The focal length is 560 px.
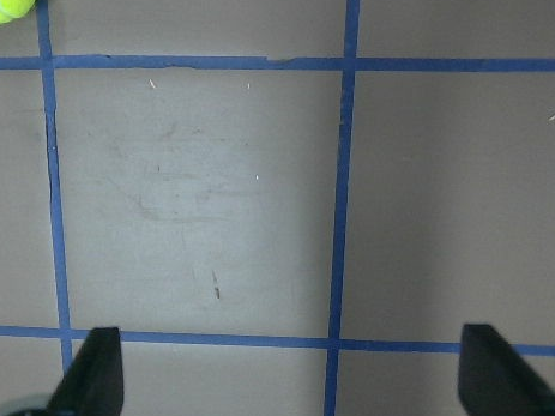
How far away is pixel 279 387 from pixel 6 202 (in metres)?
0.287

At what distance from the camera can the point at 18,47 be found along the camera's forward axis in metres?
0.429

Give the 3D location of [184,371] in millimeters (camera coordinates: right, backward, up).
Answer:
(-84, -501, -146)

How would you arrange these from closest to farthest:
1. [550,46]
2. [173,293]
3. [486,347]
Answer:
[486,347] → [550,46] → [173,293]

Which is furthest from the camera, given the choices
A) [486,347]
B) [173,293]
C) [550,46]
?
[173,293]

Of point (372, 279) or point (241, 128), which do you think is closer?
point (241, 128)

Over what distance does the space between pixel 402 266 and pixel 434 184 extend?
0.242 ft

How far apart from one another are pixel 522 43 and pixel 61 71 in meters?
0.354

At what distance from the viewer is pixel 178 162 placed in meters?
0.452

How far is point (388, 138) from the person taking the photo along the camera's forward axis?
447 millimetres

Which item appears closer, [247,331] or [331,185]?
[331,185]

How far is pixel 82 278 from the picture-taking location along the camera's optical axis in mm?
479

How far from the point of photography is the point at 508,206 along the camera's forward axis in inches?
18.12

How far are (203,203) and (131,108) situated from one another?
96 millimetres

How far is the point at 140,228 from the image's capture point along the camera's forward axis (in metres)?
0.467

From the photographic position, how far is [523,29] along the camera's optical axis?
1.395 feet

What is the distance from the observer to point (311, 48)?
16.89 inches

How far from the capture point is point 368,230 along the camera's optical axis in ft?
1.530

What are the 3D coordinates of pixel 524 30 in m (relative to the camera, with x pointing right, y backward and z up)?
(0.184, -0.425, 0.133)

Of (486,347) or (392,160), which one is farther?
(392,160)

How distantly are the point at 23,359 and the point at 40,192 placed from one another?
0.159m

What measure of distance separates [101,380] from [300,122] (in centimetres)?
34.2

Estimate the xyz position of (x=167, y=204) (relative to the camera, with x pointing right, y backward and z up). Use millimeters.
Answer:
(-92, -462, 3)
